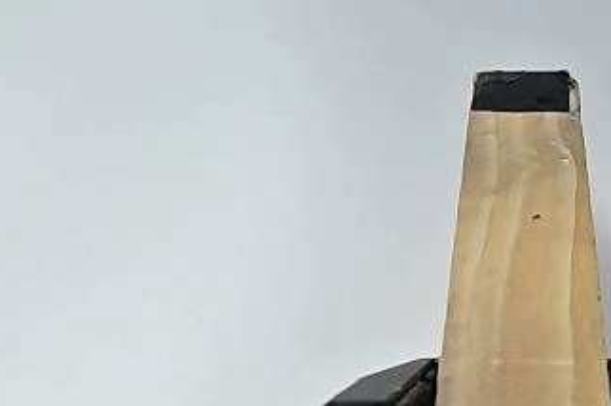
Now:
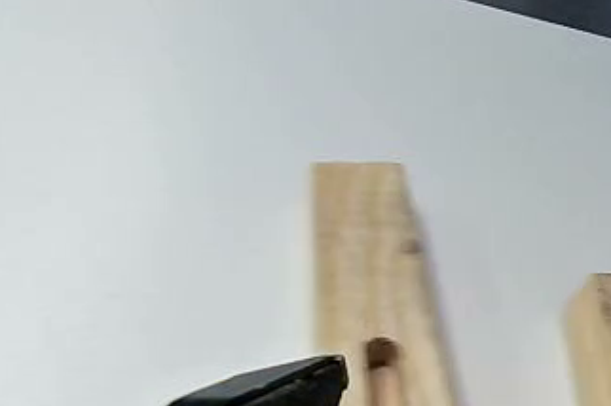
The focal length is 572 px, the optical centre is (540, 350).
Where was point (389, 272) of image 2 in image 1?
out of view
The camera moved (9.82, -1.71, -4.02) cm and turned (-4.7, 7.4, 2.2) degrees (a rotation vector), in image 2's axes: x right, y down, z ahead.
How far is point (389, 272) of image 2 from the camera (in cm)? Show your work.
Match in image 1: out of view, so can't triangulate
Estimated depth ≈ 18.1 cm
